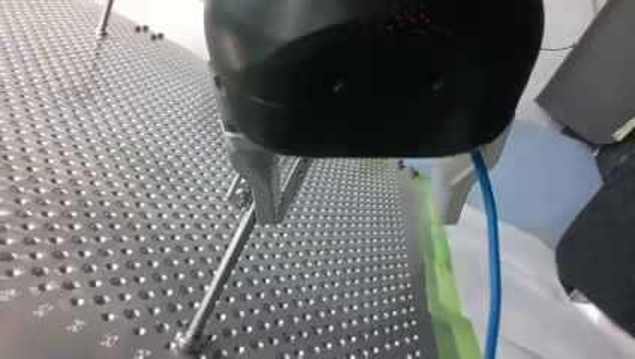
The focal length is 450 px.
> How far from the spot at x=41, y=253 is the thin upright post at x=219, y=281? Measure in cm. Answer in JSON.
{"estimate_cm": 12.2}
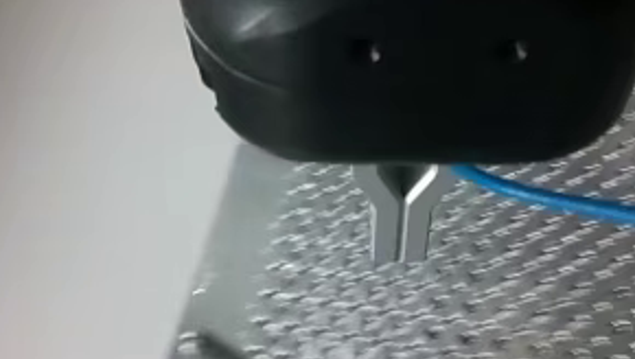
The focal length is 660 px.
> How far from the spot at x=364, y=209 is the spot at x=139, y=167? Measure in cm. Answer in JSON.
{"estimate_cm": 20.5}
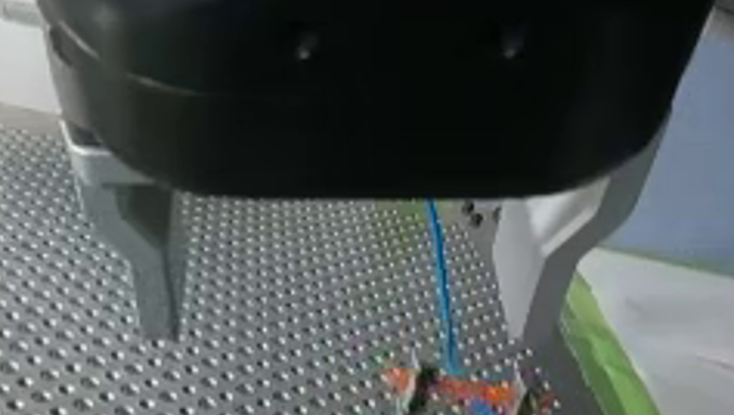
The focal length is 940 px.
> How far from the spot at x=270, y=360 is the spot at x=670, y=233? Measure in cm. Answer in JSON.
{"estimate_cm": 61.0}
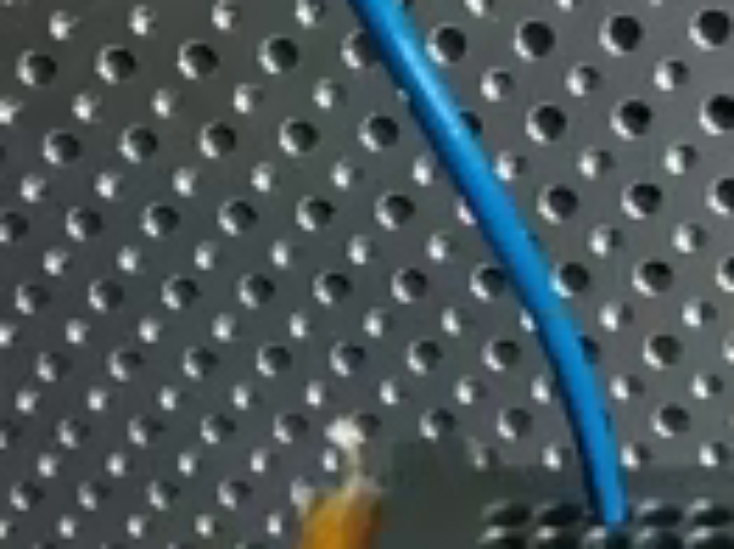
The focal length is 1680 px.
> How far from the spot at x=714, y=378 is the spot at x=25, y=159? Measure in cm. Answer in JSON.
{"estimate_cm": 17.6}
